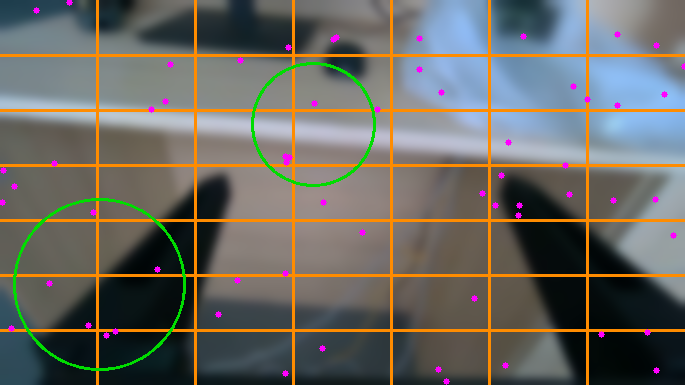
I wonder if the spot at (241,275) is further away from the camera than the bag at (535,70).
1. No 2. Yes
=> 2
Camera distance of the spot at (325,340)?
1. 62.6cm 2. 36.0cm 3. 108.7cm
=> 3
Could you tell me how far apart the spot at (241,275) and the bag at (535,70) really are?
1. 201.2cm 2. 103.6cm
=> 2
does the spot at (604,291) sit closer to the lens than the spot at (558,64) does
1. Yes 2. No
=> 1
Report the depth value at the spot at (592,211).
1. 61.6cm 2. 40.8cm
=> 2
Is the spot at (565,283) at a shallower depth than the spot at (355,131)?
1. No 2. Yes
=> 2
